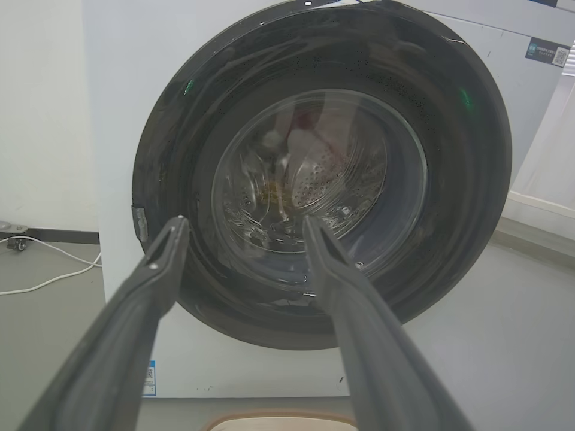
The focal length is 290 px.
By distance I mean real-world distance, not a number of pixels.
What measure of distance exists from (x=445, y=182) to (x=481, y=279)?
1032 mm

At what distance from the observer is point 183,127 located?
32.2 cm

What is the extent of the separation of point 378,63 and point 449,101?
0.323ft

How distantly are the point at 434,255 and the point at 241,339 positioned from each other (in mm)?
325

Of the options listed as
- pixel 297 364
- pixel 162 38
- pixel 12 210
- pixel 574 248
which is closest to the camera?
pixel 162 38

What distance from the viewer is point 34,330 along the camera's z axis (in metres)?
0.675

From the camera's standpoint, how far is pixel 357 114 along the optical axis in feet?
1.297

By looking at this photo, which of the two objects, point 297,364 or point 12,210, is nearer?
point 297,364

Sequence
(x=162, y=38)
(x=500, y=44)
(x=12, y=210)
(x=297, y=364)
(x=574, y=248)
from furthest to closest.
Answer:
(x=574, y=248) > (x=12, y=210) > (x=297, y=364) > (x=500, y=44) > (x=162, y=38)

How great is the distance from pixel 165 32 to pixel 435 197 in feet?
1.323

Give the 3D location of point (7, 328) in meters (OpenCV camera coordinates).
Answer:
(-0.721, 0.296, 0.662)

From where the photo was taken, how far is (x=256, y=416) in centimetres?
47.1

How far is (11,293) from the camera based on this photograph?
0.758m

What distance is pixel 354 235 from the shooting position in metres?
0.511

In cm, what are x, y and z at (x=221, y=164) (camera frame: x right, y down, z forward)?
(-8.8, -6.8, 38.5)

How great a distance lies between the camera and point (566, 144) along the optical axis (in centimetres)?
140.5

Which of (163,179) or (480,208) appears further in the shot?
(480,208)

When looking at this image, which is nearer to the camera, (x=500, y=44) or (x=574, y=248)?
(x=500, y=44)

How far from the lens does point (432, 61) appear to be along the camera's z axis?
1.089 feet

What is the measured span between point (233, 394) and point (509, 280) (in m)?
1.208

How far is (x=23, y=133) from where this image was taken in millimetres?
807

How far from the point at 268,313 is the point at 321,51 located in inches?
15.20

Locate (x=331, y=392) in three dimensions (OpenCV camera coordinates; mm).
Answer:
(95, 387, 656)
